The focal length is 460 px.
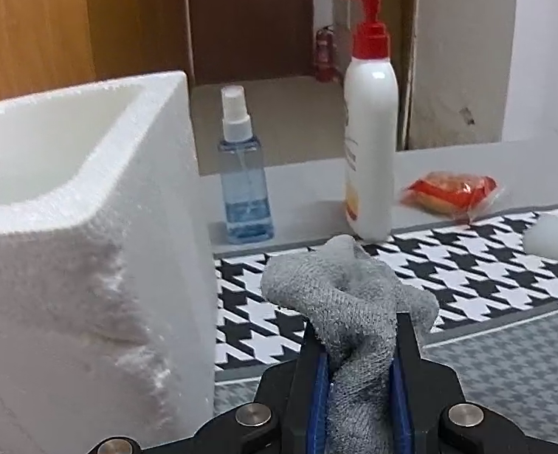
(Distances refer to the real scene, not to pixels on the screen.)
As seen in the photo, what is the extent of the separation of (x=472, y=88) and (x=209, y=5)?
2.625 metres

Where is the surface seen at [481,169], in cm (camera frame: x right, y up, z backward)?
(22.5, 6.4, -46.9)

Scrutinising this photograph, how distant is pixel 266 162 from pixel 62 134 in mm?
2082

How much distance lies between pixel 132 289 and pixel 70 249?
0.029 meters

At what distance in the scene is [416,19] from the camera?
1.878 meters

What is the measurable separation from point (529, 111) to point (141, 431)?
59.28 inches

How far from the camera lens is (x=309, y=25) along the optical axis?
3536 millimetres

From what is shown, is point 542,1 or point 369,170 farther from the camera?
point 542,1

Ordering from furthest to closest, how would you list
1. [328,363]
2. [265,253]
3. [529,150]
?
[529,150] → [265,253] → [328,363]

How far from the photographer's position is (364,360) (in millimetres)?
102

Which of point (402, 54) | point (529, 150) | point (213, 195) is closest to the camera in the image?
point (213, 195)

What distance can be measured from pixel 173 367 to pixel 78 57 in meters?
1.288

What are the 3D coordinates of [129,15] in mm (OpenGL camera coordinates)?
(-626, 823, -1609)

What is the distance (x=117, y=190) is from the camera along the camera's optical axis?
135 millimetres

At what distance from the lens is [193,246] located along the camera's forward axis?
25.4cm

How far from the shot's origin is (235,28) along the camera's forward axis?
3497 millimetres

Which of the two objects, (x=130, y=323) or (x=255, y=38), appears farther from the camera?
(x=255, y=38)

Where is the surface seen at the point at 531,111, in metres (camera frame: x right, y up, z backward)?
(0.823, 0.385, -1.300)

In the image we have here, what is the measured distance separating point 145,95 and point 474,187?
297 millimetres

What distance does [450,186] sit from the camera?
1.291ft

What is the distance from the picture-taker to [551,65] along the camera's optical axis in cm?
121.5

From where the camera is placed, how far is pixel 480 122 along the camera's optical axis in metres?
1.469

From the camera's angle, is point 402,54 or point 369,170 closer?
point 369,170
